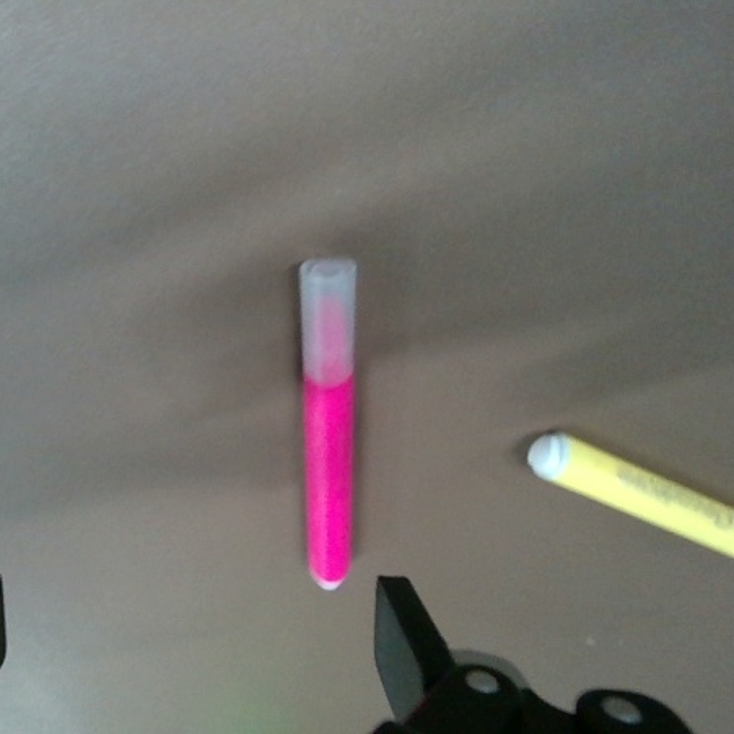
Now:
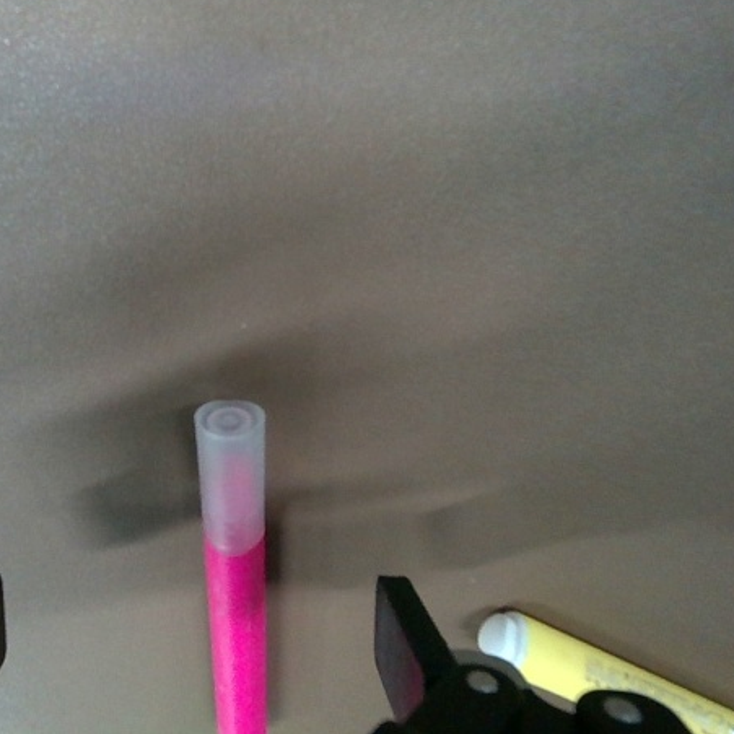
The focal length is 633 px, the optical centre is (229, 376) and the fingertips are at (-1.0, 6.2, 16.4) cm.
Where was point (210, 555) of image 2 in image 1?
[309, 391]
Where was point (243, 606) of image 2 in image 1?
[335, 436]
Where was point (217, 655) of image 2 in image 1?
[311, 486]
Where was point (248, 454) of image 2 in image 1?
[341, 295]
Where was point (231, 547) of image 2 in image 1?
[327, 381]
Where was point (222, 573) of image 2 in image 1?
[318, 405]
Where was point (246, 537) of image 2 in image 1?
[339, 371]
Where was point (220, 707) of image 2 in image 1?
[313, 536]
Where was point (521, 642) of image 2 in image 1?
[563, 453]
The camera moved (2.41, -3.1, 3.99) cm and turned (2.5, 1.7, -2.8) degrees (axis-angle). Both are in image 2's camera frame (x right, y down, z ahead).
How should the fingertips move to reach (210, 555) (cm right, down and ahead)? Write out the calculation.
In image 1: (309, 391)
Lens distortion: small
Without the rotation = (309, 391) rotated by (-2.5, -1.7, 2.8) degrees = (289, 422)
Shift in y = 422 - 555 = -133 px
Pixels from centre = 422 - 376 = 46 px
Depth = (focal length * move down - pixels from centre * move ahead) / shift = (633 * (-3.1) - 46 * 3.99) / (-133) = (-1962.3 - 183.54) / (-133) = -2145.84 / (-133) = 16.1 cm
Right of the camera = (x - centre x) * depth / focal length = (210 - 229) * 16.1 / 633 = -0.5 cm
Down from the camera = (y - centre y) * depth / focal length = (555 - 376) * 16.1 / 633 = 4.6 cm
From the fingertips = (right, down, depth) - fingertips = (-0.5, 4.6, 16.1) - (-1.0, 6.2, 16.4) = (0.5, -1.6, -0.3) cm
Between the fingers? maybe
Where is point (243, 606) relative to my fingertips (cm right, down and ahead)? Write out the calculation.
In image 1: (335, 436)
Lens distortion: small
Without the rotation = (335, 436) rotated by (-2.5, -1.7, 2.8) degrees = (313, 468)
Shift in y = 468 - 606 = -138 px
Pixels from centre = 468 - 376 = 92 px
Depth = (focal length * move down - pixels from centre * move ahead) / shift = (633 * (-3.1) - 92 * 3.99) / (-138) = (-1962.3 - 367.08) / (-138) = -2329.38 / (-138) = 16.9 cm
Right of the camera = (x - centre x) * depth / focal length = (243 - 229) * 16.9 / 633 = 0.4 cm
Down from the camera = (y - centre y) * depth / focal length = (606 - 376) * 16.9 / 633 = 6.1 cm
From the fingertips = (right, down, depth) - fingertips = (0.4, 6.1, 16.9) - (-1.0, 6.2, 16.4) = (1.4, -0.1, 0.5) cm
Between the fingers? yes
